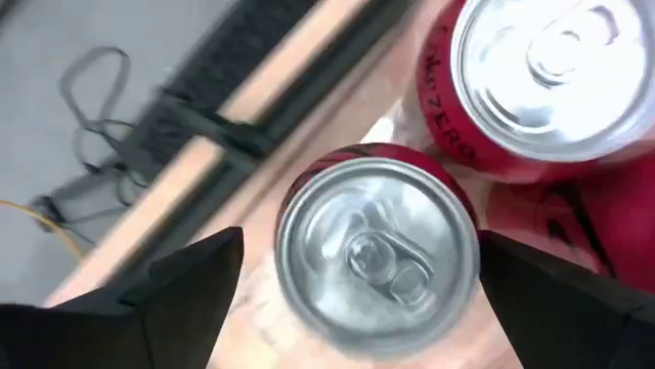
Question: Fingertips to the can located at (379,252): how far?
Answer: Distance is 0.030 m.

